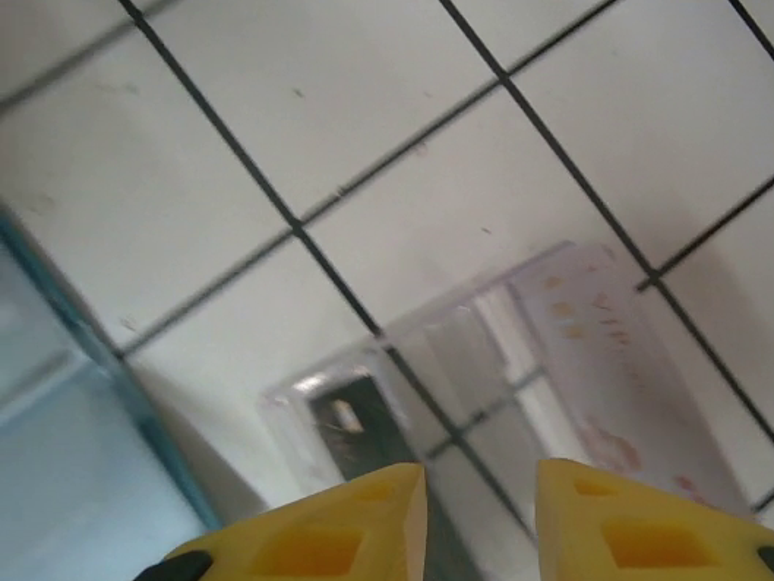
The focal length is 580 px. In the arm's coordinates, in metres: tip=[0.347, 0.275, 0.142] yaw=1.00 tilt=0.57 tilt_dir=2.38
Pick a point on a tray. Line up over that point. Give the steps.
Tray: at (439, 331)
Going straight down, the gripper lands at: (436, 401)
Error right in the picture ≈ 0.002 m
Error up in the picture ≈ 0.027 m
Picture right, in the arm's axes = (cos(yaw), sin(yaw)) = (cos(1.00), sin(1.00)) = (0.540, 0.841)
Picture up, in the arm's axes = (-sin(yaw), cos(yaw)) = (-0.841, 0.540)
Move = error right × picture right + error up × picture up = 0.002 × (0.540, 0.841) + 0.027 × (-0.841, 0.540) = (-0.022, 0.016) m
Target = tip + move = (0.347, 0.275) + (-0.022, 0.016) = (0.325, 0.291) m
Distance to move = √((-0.022)² + 0.016²) = 0.027 m
Lined up before moving (within 0.02 m)? 0.027 ≥ 0.02, so no
